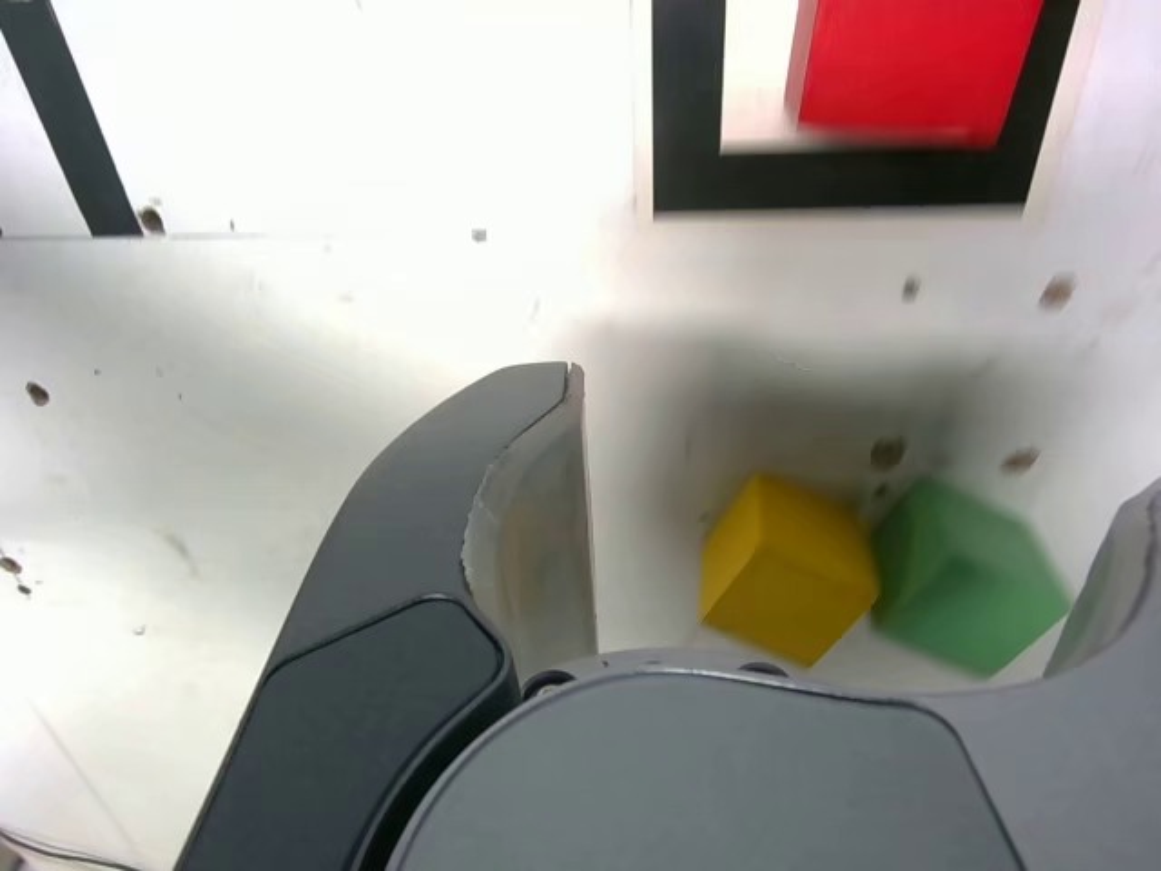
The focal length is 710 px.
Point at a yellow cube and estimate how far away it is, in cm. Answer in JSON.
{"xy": [788, 563], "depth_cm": 21.0}
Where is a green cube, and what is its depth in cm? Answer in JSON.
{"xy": [973, 590], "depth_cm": 20.4}
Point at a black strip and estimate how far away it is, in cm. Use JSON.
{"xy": [49, 62], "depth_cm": 20.8}
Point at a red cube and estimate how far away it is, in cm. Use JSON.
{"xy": [909, 71], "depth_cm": 13.8}
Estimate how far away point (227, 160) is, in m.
0.215
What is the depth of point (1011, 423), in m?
0.216
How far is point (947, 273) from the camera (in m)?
0.196
